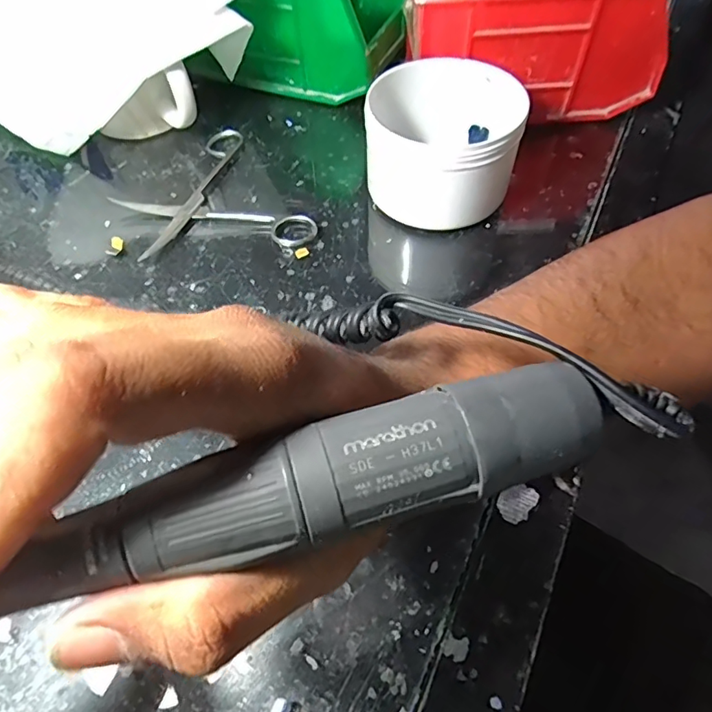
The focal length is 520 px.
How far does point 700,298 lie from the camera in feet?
0.722

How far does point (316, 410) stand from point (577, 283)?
14.3cm

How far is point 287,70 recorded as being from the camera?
399mm

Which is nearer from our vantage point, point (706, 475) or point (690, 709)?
point (690, 709)

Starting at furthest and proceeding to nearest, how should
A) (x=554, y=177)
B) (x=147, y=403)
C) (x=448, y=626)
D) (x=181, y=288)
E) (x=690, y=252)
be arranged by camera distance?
(x=554, y=177) → (x=181, y=288) → (x=690, y=252) → (x=448, y=626) → (x=147, y=403)

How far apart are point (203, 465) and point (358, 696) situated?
13.0cm

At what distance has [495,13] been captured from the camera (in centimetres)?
31.9

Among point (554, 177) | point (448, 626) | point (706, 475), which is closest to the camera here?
point (448, 626)

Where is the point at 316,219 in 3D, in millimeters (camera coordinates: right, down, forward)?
(-26, -89, 338)

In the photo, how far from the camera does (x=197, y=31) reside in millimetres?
329

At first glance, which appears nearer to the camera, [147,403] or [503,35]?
[147,403]

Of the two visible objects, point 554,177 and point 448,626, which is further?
point 554,177

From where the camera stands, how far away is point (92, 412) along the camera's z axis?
8.9 cm

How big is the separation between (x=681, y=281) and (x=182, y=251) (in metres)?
0.269

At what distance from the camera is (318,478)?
0.366 ft

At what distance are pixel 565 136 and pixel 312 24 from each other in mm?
195

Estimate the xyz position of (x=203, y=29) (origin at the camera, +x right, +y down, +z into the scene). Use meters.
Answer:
(-0.097, -0.209, 0.329)

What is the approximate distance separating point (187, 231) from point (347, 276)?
111 mm

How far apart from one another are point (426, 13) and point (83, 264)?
26.2 centimetres

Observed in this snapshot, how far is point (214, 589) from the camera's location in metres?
0.109

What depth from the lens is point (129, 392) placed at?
0.094m

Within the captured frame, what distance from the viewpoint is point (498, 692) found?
194 mm

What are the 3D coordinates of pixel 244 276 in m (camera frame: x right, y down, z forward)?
(-0.067, -0.048, 0.312)
